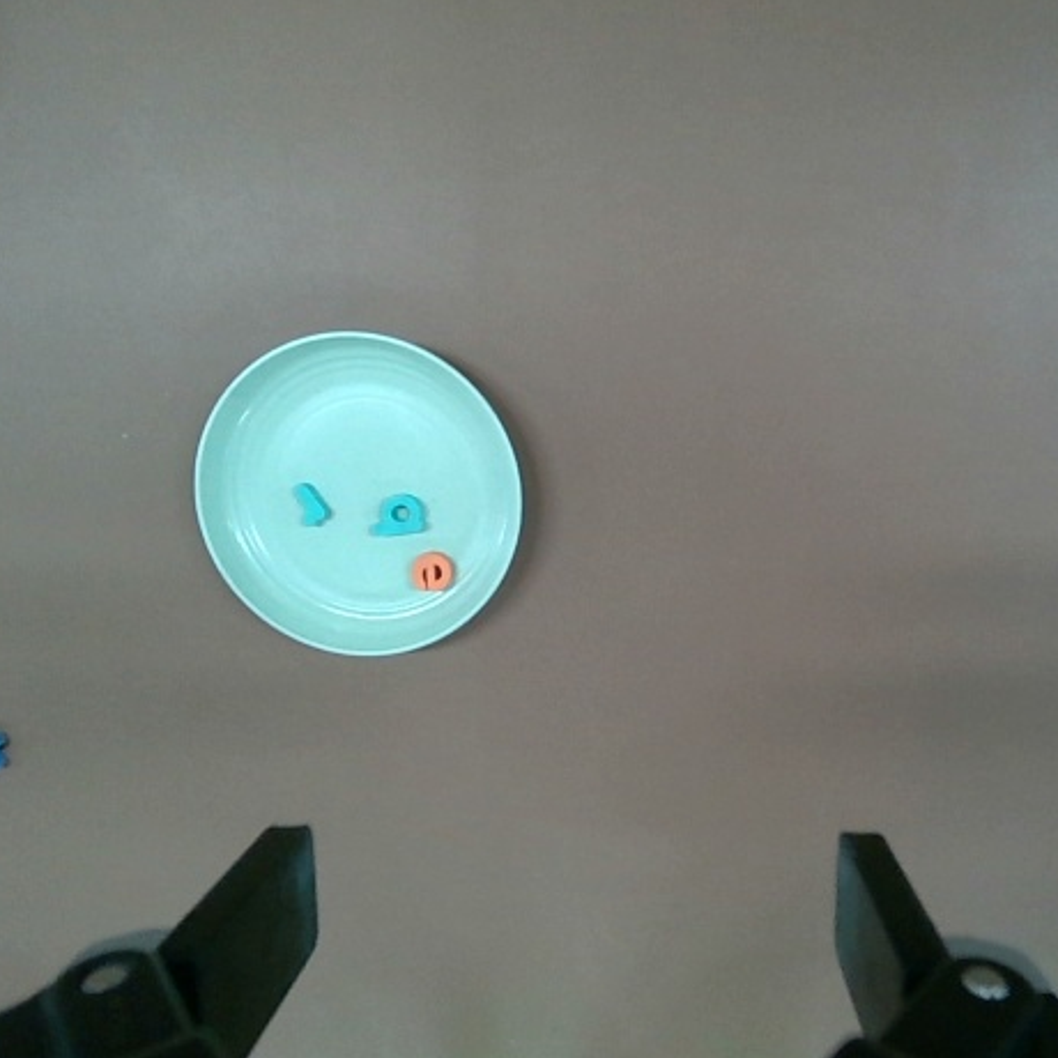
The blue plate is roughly eight inches across.
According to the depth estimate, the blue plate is twenty-two inches from the camera.
